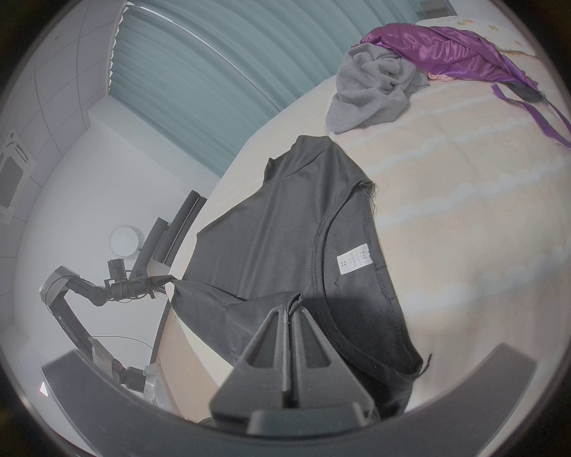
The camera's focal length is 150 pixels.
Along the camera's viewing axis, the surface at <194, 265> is 44.4 cm out.
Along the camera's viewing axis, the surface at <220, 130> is 163.6 cm out.
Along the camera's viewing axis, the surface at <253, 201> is 36.0 cm out.
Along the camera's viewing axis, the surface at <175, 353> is 116.3 cm out.
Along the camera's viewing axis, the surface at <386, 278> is 10.8 cm out.
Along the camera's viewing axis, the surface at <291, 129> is 50.8 cm out.
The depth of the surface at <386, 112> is 17.0 cm.
